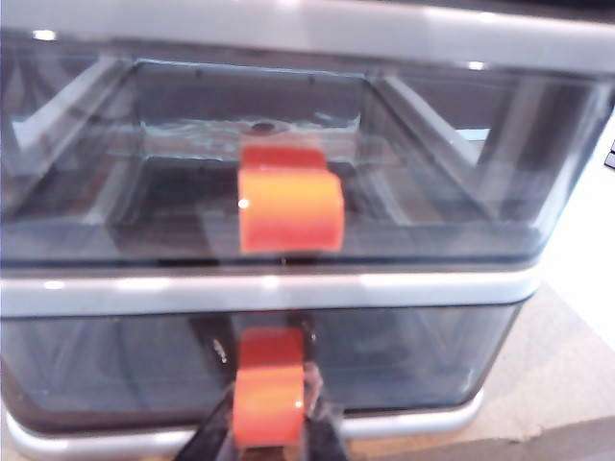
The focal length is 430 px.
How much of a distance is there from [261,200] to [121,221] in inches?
1.30

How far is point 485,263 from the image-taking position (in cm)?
10.2

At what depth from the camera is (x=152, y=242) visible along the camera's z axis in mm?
94

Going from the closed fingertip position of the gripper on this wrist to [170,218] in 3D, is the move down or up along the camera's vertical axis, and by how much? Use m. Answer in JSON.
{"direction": "up", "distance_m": 0.041}

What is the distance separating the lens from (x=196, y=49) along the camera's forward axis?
68mm

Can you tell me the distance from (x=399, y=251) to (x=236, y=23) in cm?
5.8

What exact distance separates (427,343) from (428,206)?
0.121ft

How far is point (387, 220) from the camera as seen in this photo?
0.10m

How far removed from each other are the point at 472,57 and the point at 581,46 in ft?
0.06

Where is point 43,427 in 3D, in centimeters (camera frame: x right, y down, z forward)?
(-7.0, 5.0, 11.2)

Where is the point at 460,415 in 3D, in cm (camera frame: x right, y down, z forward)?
(4.3, 5.4, 13.0)

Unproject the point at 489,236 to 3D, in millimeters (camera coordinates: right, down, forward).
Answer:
(41, 1, 102)

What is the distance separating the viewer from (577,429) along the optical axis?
0.14 metres

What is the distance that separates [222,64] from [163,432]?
95 millimetres

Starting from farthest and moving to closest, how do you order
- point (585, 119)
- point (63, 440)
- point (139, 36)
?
1. point (63, 440)
2. point (585, 119)
3. point (139, 36)

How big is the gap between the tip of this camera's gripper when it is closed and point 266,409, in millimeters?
7

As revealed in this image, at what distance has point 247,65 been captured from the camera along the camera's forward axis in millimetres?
71

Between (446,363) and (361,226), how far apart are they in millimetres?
49

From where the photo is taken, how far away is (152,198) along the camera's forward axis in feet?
0.30

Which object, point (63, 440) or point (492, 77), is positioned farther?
point (63, 440)

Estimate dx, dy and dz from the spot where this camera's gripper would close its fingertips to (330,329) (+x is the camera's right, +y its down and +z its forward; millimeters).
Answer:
(13, -14, 12)

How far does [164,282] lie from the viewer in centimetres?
9.3

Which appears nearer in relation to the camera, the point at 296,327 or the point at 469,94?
the point at 469,94

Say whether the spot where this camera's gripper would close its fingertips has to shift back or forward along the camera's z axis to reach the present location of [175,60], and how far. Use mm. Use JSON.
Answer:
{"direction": "back", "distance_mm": 26}

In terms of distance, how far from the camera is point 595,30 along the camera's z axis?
0.07 m

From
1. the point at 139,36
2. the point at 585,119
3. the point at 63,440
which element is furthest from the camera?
the point at 63,440

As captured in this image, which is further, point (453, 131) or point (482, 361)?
point (482, 361)
